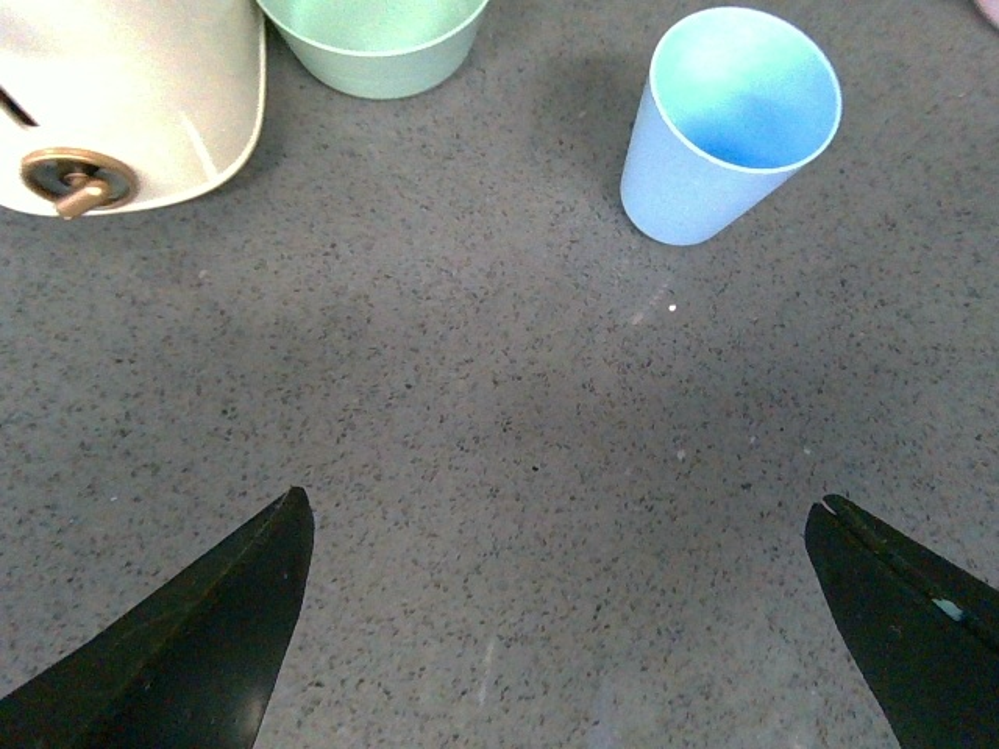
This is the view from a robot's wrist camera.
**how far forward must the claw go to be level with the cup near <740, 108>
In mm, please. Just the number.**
236

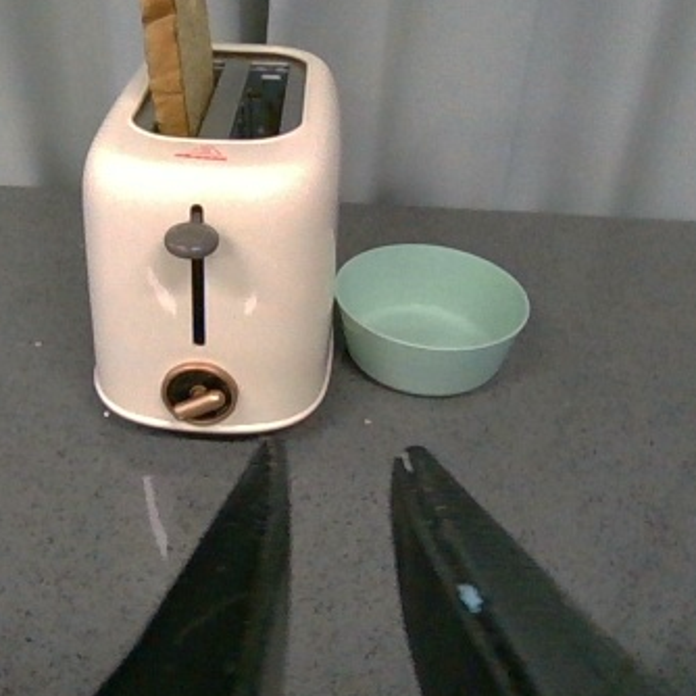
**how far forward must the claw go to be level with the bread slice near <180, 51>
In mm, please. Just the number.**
360

